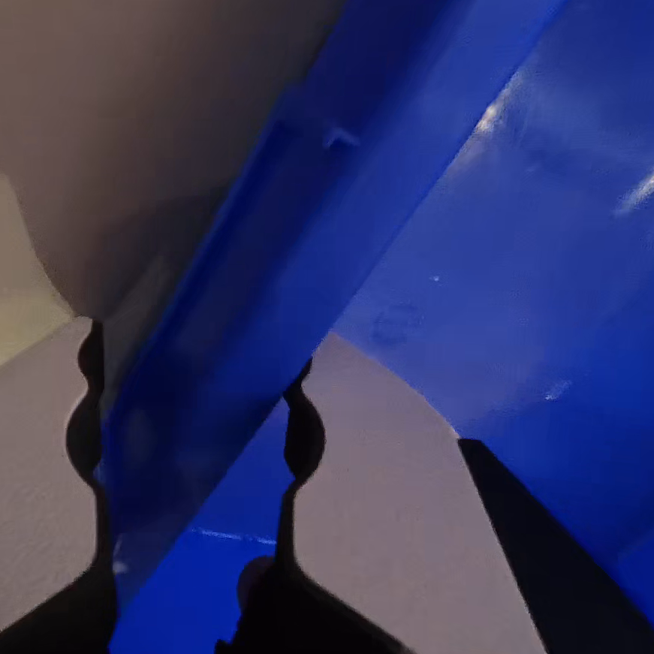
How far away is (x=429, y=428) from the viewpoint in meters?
0.10

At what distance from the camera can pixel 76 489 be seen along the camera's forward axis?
0.248 ft

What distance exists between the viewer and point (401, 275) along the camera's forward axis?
168 mm

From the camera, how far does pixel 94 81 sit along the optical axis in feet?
0.36

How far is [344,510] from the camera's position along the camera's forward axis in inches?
3.19

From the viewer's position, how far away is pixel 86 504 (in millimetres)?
74

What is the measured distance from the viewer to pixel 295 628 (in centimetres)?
7.1

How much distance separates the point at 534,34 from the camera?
0.09 meters

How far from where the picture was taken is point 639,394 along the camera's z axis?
240 millimetres
